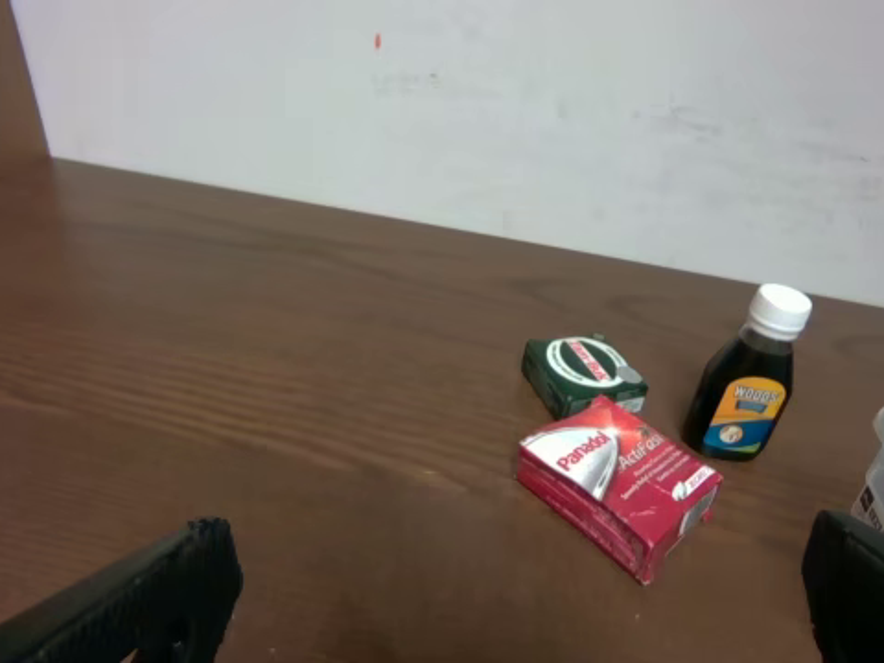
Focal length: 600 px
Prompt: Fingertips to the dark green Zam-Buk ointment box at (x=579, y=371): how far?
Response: about 29.6 centimetres

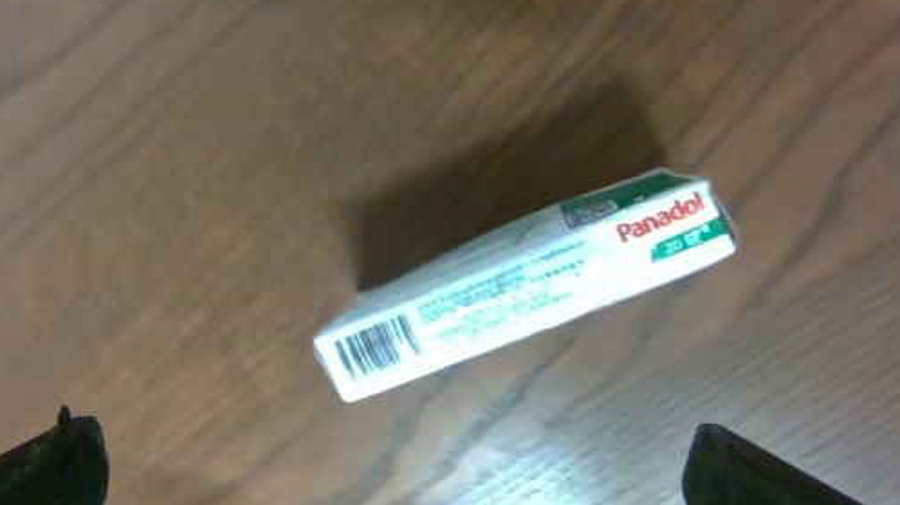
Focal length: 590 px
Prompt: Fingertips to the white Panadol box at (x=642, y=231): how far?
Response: about 9.7 centimetres

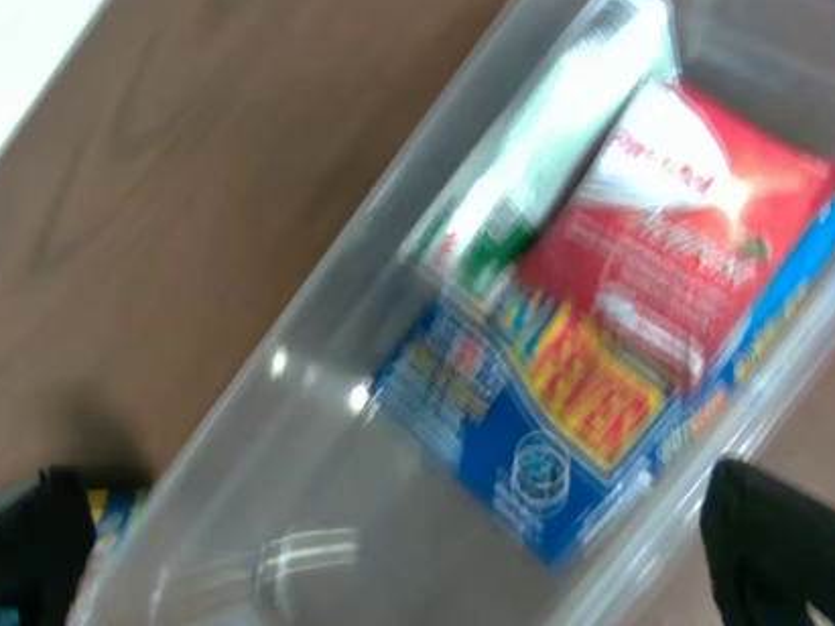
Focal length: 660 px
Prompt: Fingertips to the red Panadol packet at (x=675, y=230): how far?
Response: about 15.7 centimetres

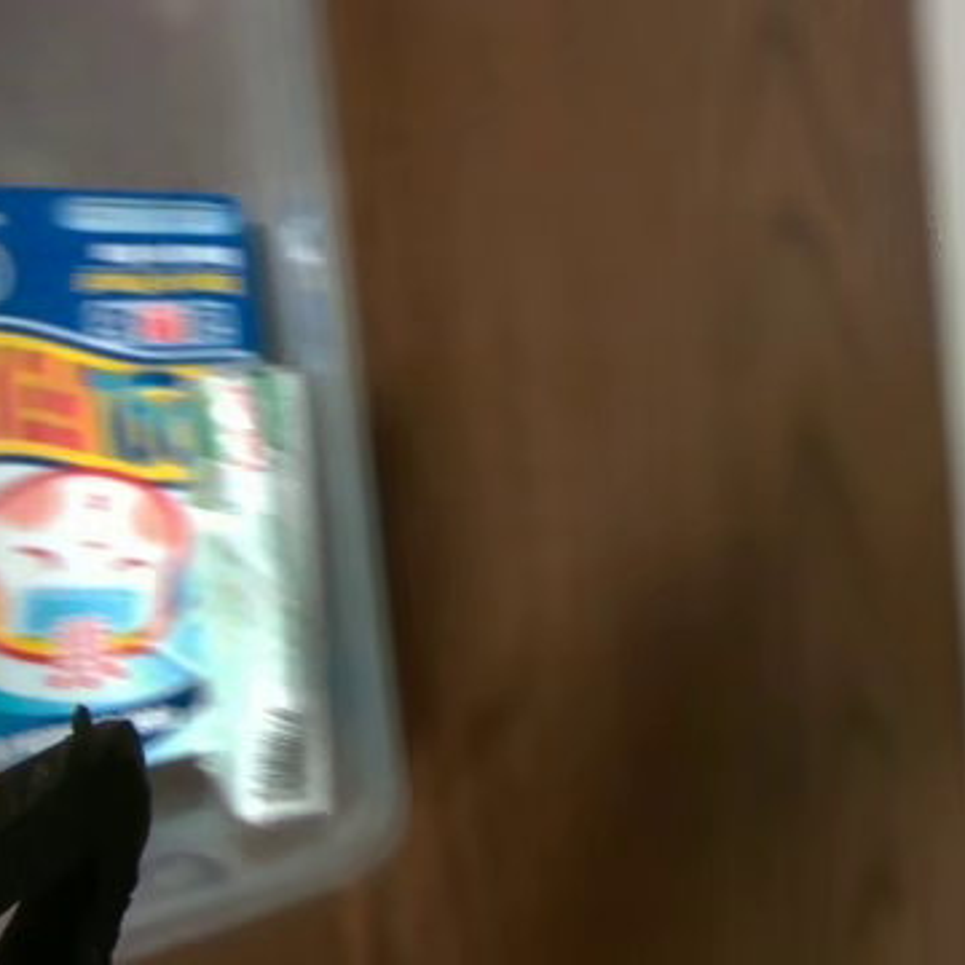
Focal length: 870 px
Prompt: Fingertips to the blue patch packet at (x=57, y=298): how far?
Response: about 22.9 centimetres

